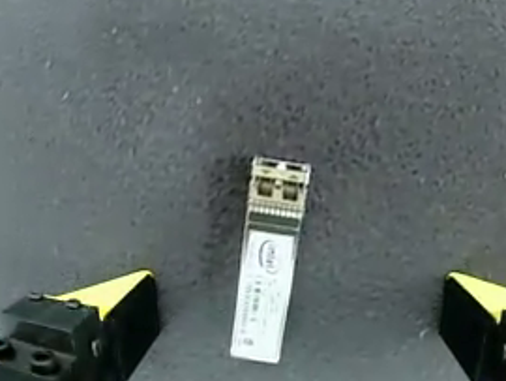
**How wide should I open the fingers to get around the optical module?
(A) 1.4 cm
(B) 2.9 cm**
(A) 1.4 cm

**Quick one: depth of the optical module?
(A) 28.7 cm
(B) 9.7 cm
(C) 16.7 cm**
(B) 9.7 cm

